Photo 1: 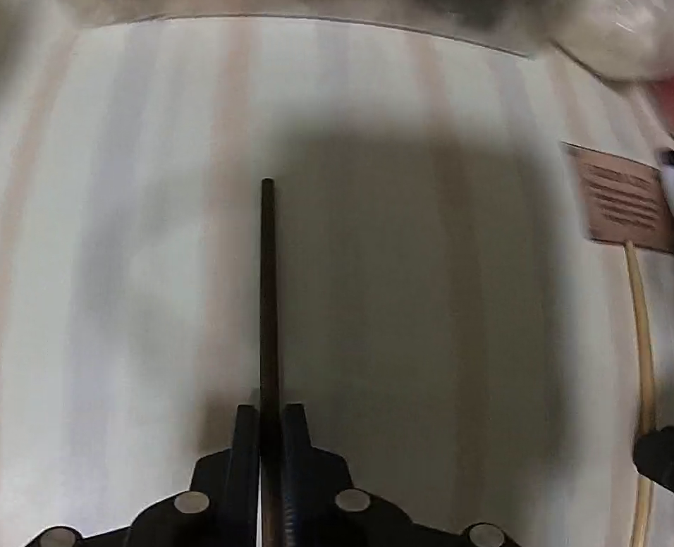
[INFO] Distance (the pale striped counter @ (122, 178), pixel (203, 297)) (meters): 0.056
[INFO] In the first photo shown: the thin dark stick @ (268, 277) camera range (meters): 0.141
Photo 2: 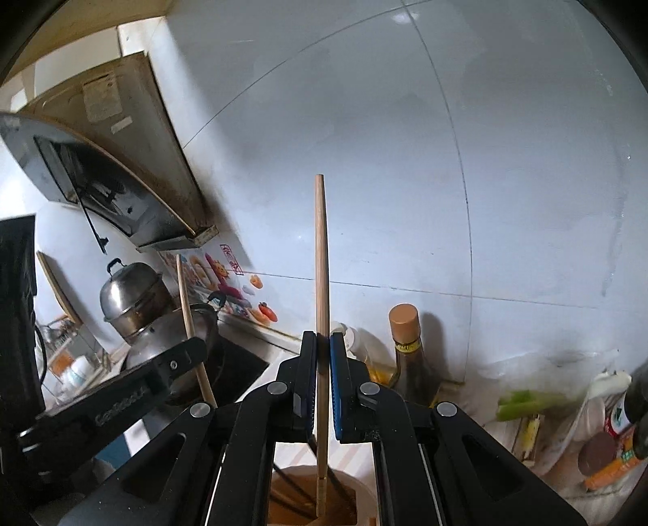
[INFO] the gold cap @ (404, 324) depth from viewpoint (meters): 0.249
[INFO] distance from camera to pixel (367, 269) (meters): 0.317
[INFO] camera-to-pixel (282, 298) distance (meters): 0.496
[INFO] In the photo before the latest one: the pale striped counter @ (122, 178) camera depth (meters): 0.142
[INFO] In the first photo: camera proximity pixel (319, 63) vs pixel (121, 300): pixel (121, 300)
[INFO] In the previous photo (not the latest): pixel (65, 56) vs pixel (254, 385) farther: pixel (65, 56)
